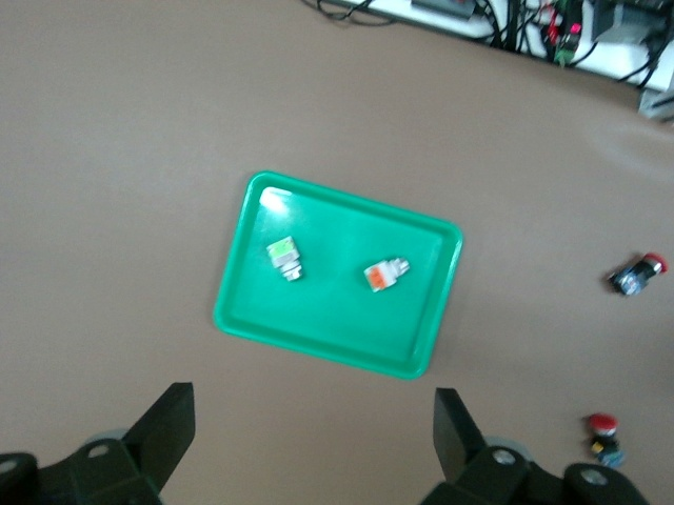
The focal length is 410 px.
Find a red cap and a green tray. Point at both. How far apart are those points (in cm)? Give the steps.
Red cap: pixel (600, 421), depth ≈ 66.5 cm
Green tray: pixel (326, 315), depth ≈ 64.6 cm
Difference across the image ≈ 48.4 cm
Depth difference = 66.5 − 64.6 = 1.9 cm
Straight-line distance = √(difference across the image² + depth difference²) = √(48.4² + 1.9²) = 48.4 cm
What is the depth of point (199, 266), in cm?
62.9
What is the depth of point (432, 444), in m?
0.67
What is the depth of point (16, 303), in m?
0.61
